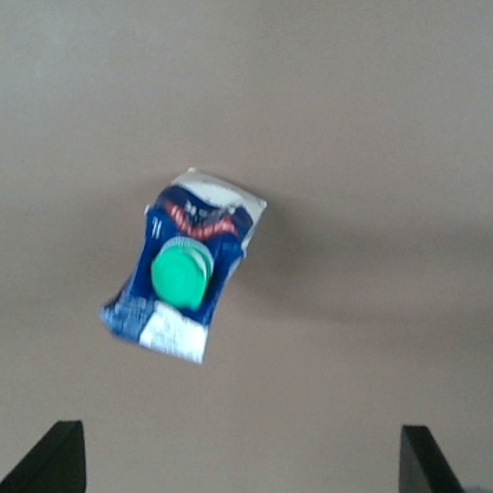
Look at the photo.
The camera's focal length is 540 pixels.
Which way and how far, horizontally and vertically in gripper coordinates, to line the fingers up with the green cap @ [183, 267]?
Left: 0.043 m / up: 0.030 m
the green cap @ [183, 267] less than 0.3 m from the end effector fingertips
Yes
